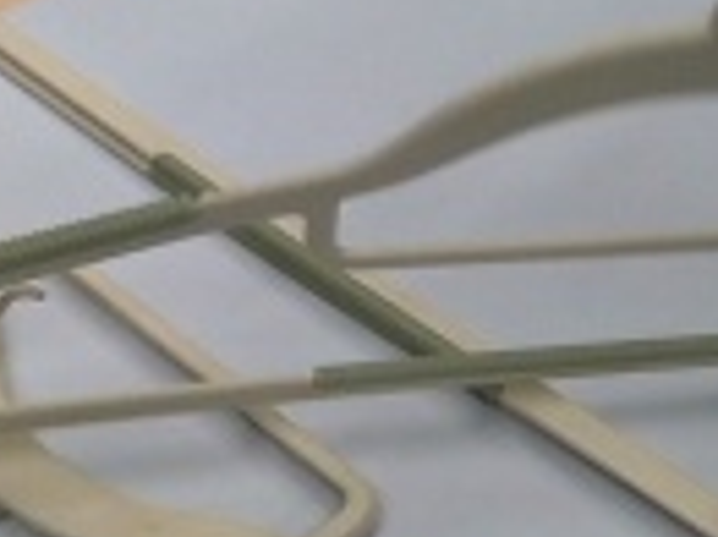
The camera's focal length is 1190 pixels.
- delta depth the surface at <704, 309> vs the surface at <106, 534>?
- That's about 62 mm.
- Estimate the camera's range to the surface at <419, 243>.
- 382 mm.
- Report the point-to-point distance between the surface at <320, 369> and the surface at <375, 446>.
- That's roughly 28 mm.
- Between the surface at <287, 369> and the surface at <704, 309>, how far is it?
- Around 125 mm.
